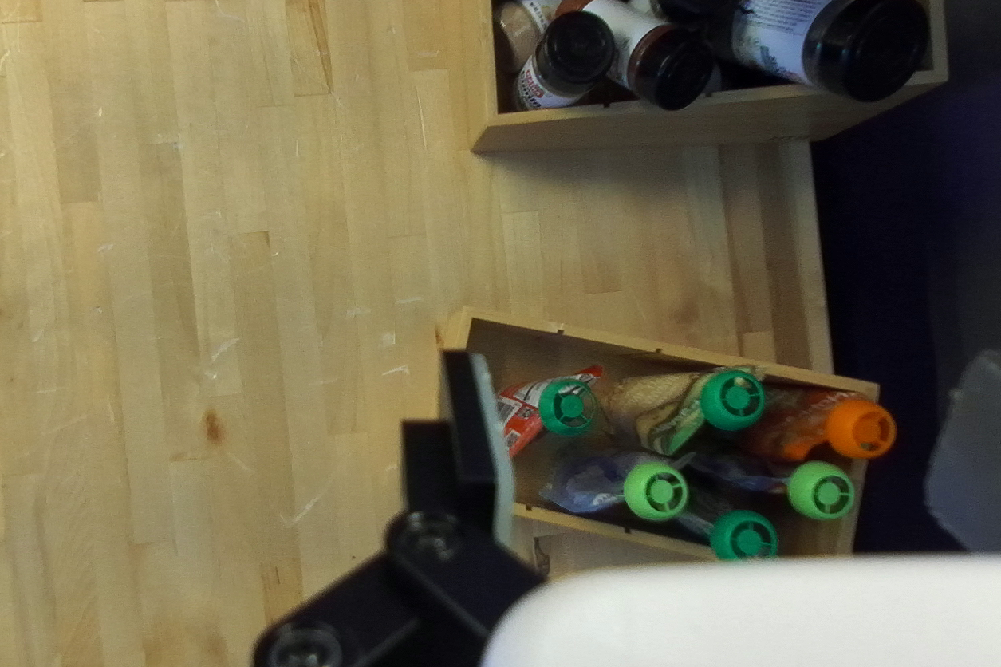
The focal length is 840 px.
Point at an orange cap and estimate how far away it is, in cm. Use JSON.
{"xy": [861, 425], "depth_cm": 45.0}
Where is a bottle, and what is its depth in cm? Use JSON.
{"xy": [834, 39], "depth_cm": 45.4}
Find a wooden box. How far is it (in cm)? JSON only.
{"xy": [786, 111], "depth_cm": 54.6}
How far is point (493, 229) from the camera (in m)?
0.609
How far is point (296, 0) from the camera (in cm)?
60.0
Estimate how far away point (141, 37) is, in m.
0.591
